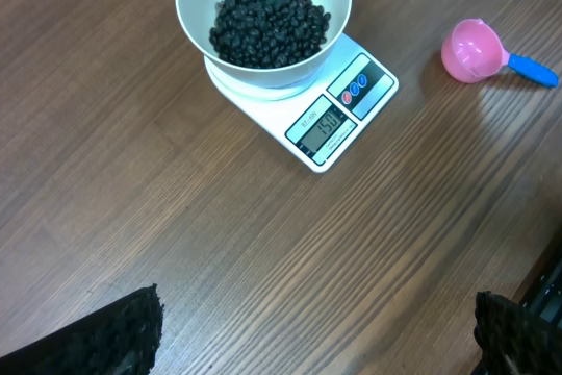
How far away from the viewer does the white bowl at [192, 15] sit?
From the viewpoint of this photo, the white bowl is 330 millimeters away.
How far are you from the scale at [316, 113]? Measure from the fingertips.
The gap from the gripper tips to the scale is around 313 millimeters.
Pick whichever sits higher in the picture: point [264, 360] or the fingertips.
In the picture, the fingertips appear higher than point [264, 360].
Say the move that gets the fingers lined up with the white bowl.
The planar move that aligns the end effector with the white bowl is 132 millimeters to the left and 80 millimeters up.
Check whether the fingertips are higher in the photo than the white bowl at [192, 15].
No.
